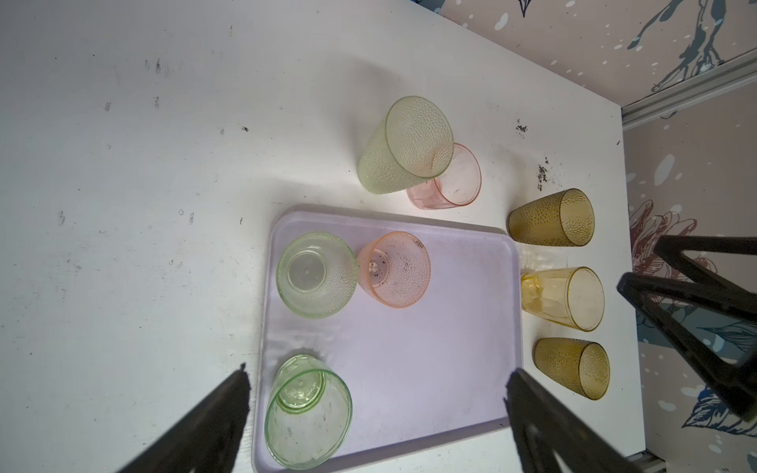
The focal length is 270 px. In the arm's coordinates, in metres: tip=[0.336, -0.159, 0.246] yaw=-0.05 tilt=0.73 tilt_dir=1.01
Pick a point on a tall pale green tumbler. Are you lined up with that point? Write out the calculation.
Tall pale green tumbler: at (387, 164)
Where the gripper would land if it went straight down: (303, 319)
Error right in the picture ≈ 0.071 m
Error up in the picture ≈ 0.135 m
Picture right, in the arm's axes = (cos(yaw), sin(yaw)) = (cos(-0.05), sin(-0.05)) = (0.999, -0.050)
Picture up, in the arm's axes = (-sin(yaw), cos(yaw)) = (0.050, 0.999)
Move = error right × picture right + error up × picture up = 0.071 × (0.999, -0.050) + 0.135 × (0.050, 0.999) = (0.078, 0.131) m
Target = tip + move = (0.336, -0.159) + (0.078, 0.131) = (0.414, -0.028) m
Distance to move = √(0.078² + 0.131²) = 0.152 m
Lined up (within 0.02 m)? 0.152 ≥ 0.02, so no
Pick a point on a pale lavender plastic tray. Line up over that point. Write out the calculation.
Pale lavender plastic tray: at (424, 362)
Where the gripper would land if it went straight down: (303, 319)
Error right in the picture ≈ 0.175 m
Error up in the picture ≈ -0.074 m
Picture right, in the arm's axes = (cos(yaw), sin(yaw)) = (cos(-0.05), sin(-0.05)) = (0.999, -0.050)
Picture up, in the arm's axes = (-sin(yaw), cos(yaw)) = (0.050, 0.999)
Move = error right × picture right + error up × picture up = 0.175 × (0.999, -0.050) + (-0.074) × (0.050, 0.999) = (0.171, -0.083) m
Target = tip + move = (0.336, -0.159) + (0.171, -0.083) = (0.507, -0.242) m
Distance to move = √(0.171² + (-0.083)²) = 0.190 m
Already lined up (within 0.02 m)? 0.190 ≥ 0.02, so no
